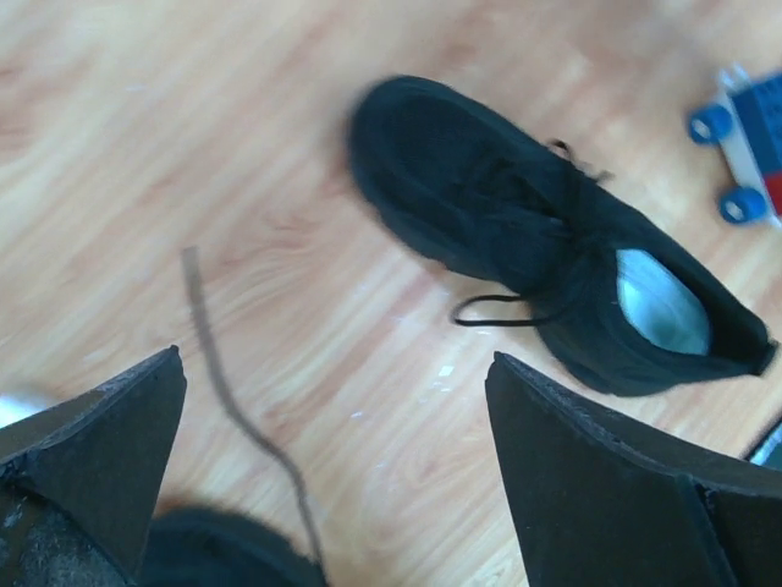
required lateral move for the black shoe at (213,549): left
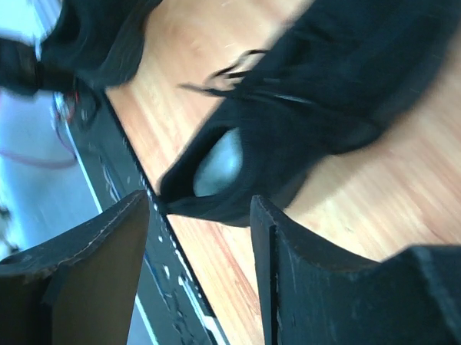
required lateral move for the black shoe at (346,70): right
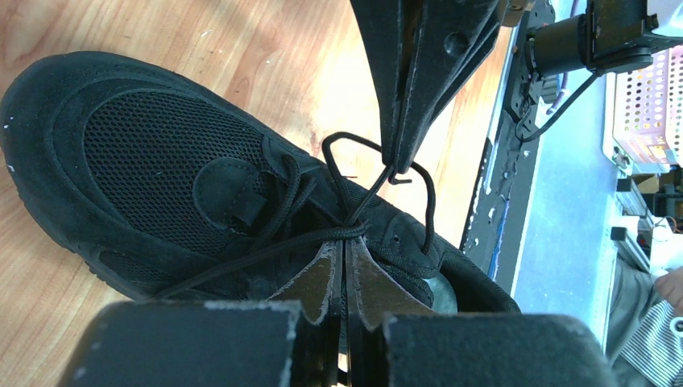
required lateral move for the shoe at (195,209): left
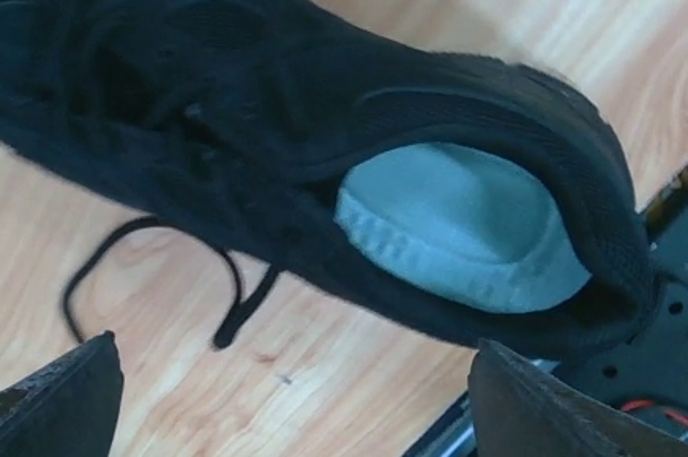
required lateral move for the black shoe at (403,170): right
